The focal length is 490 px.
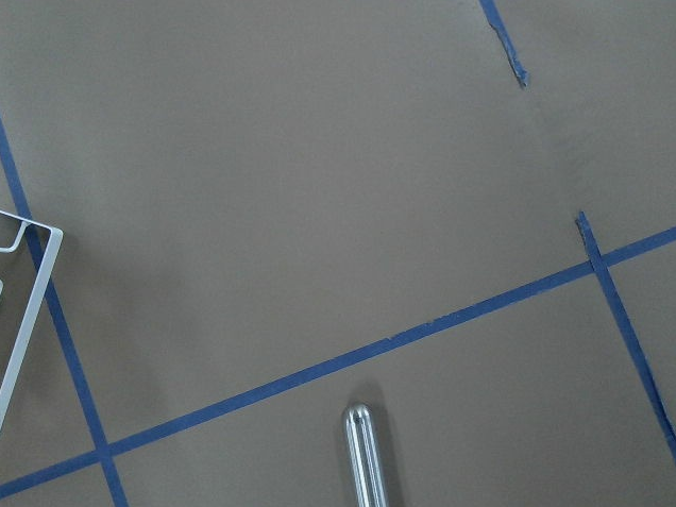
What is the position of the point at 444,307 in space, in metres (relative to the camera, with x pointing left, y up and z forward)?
(-0.081, -0.041, 0.372)

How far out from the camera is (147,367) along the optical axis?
0.379 metres

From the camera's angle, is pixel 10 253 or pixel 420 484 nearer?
pixel 420 484

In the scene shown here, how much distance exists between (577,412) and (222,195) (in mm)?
313

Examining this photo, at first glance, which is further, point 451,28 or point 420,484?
point 451,28

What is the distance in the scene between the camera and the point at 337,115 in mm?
388

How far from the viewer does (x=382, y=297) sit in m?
0.375

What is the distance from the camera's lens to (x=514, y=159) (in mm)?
379

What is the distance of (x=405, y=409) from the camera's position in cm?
36.8

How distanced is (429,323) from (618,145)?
198 mm

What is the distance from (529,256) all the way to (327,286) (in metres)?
0.154

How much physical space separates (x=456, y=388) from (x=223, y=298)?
0.189 m

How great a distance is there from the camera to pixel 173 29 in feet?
1.310

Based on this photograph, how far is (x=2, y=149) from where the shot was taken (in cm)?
39.8

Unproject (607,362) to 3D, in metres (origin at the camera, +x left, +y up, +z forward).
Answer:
(-0.199, -0.081, 0.364)

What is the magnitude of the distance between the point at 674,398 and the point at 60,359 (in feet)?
1.521

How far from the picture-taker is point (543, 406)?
1.194ft

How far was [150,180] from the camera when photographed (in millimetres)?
390

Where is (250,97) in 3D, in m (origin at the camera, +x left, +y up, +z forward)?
(0.069, 0.124, 0.392)

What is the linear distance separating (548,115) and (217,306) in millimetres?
295
